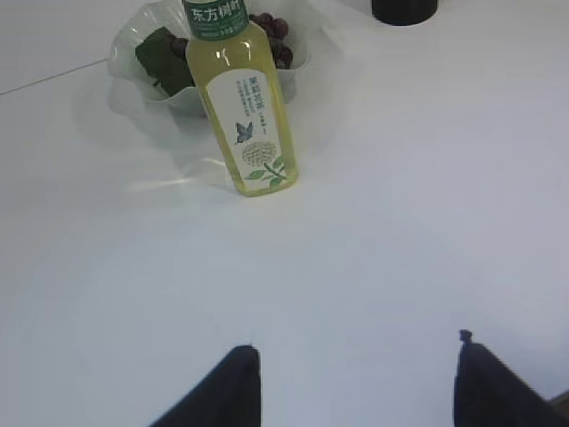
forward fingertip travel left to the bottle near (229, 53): 29.5cm
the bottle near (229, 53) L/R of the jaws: left
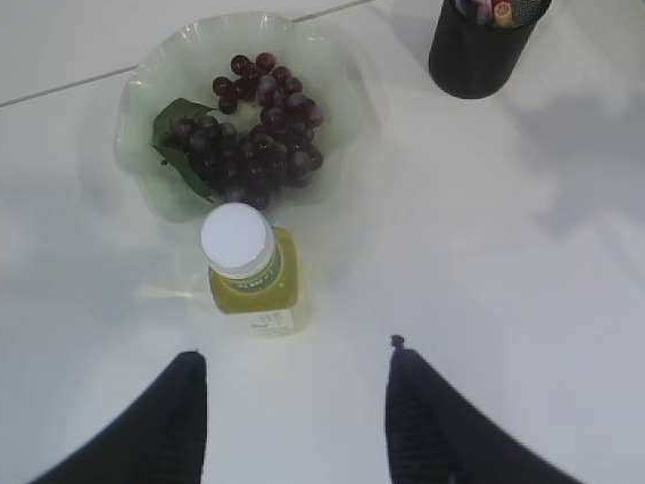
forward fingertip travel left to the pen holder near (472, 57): 41.1cm
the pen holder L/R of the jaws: right
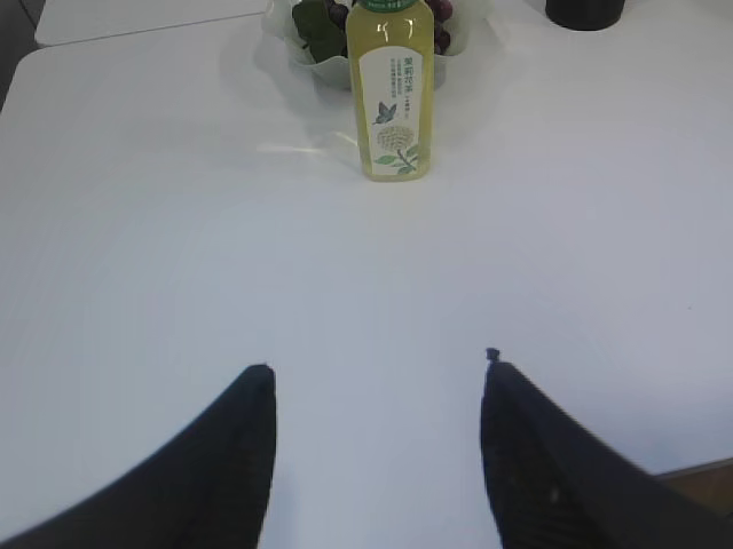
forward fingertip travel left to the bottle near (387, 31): 30.4cm
